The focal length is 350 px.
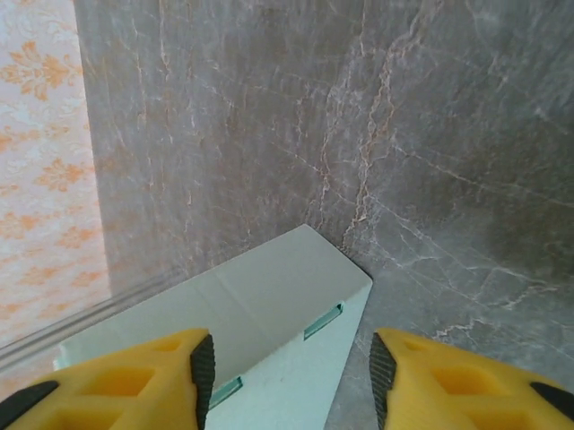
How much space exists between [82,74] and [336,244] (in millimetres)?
337

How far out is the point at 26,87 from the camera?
325mm

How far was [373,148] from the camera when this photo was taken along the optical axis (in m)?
0.118

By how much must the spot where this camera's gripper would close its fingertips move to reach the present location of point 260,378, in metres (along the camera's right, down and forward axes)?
(-0.010, 0.019, 0.019)

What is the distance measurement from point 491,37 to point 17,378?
86.2 cm

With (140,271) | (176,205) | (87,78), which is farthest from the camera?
(140,271)

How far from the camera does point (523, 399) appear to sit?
58mm

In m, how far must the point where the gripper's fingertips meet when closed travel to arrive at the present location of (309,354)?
0.043

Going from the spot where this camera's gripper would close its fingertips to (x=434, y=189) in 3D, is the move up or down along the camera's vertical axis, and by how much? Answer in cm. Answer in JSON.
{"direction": "up", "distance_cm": 4.2}

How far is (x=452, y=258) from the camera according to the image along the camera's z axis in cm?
11.0

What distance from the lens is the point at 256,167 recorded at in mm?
173

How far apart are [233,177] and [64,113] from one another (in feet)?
0.935

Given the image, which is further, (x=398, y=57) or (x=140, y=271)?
(x=140, y=271)

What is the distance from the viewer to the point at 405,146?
0.109m

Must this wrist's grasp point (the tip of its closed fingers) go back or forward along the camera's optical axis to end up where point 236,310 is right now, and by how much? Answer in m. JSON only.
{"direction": "forward", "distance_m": 0.026}

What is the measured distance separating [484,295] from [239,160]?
0.413ft

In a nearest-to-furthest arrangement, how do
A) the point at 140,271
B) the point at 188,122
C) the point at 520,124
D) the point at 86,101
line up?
1. the point at 520,124
2. the point at 188,122
3. the point at 86,101
4. the point at 140,271

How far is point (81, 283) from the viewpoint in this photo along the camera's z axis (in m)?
0.634

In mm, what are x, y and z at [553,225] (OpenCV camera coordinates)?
(65, 3, 86)

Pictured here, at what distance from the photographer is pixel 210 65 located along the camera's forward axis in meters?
0.173

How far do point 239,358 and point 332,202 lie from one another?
0.069 metres

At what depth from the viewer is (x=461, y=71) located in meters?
0.090

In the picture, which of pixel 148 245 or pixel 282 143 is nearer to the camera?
pixel 282 143

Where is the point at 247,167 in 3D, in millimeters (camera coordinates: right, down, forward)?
(-22, -23, 179)

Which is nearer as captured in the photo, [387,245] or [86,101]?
[387,245]

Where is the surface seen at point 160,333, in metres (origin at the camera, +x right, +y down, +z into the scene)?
(-0.041, 0.038, 0.110)

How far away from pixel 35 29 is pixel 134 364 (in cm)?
34.5
